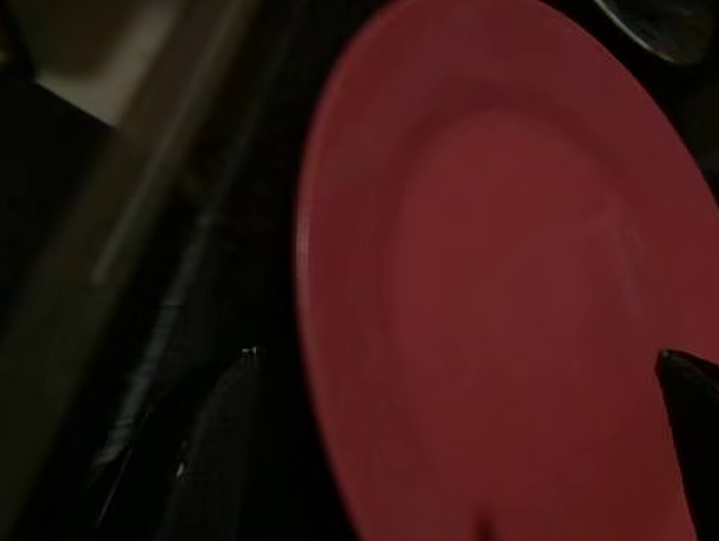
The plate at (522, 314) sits 19.8 centimeters from the camera.
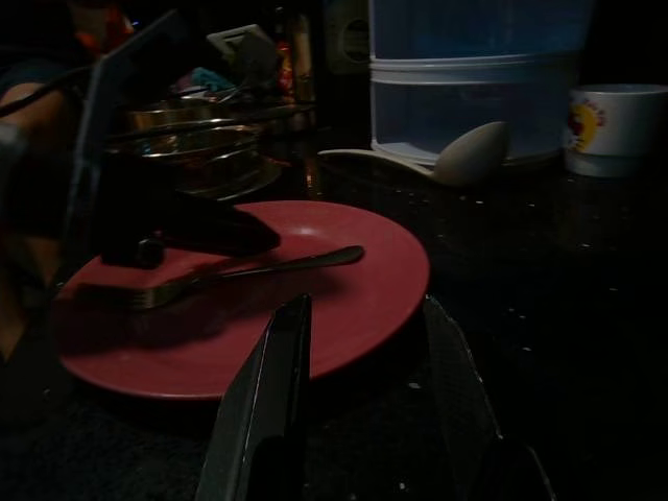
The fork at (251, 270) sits 28.7 centimeters from the camera.
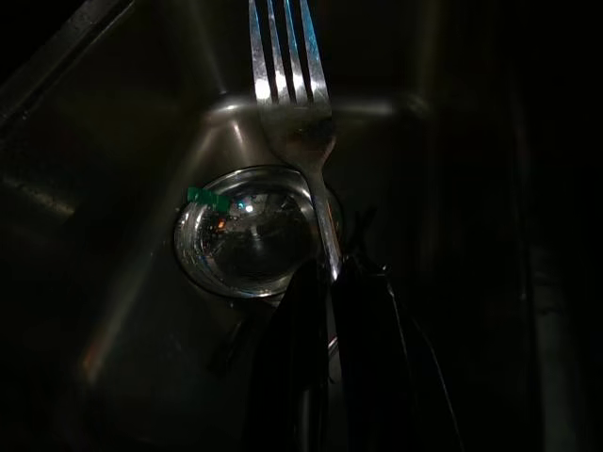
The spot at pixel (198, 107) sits 47.7 centimeters from the camera.
